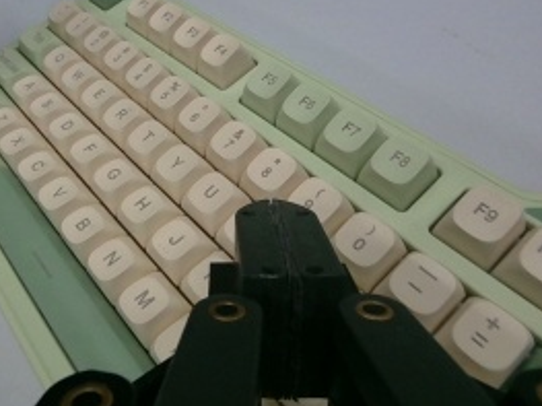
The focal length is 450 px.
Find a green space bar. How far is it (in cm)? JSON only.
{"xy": [99, 347], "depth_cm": 12.7}
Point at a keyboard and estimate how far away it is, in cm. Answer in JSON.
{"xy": [130, 122], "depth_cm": 17.4}
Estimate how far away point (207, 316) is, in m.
0.070
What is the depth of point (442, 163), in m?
0.140
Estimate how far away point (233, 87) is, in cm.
17.9
